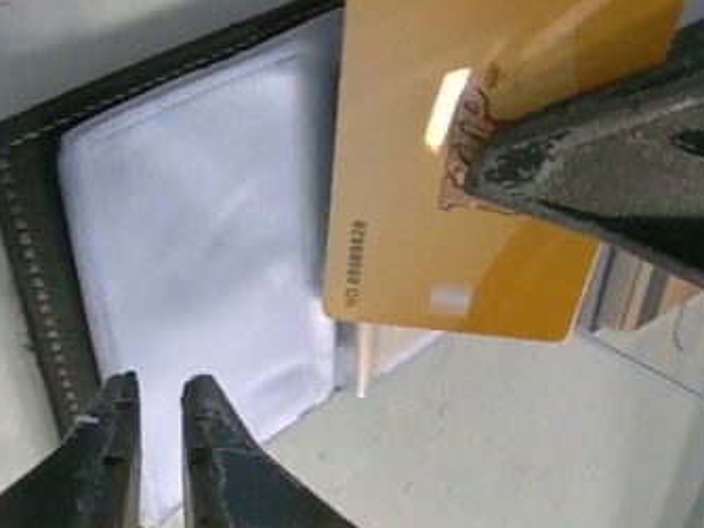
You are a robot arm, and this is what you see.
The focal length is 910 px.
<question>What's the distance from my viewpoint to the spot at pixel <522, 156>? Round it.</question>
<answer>7 in from the camera.</answer>
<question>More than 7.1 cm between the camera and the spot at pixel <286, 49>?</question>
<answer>yes</answer>
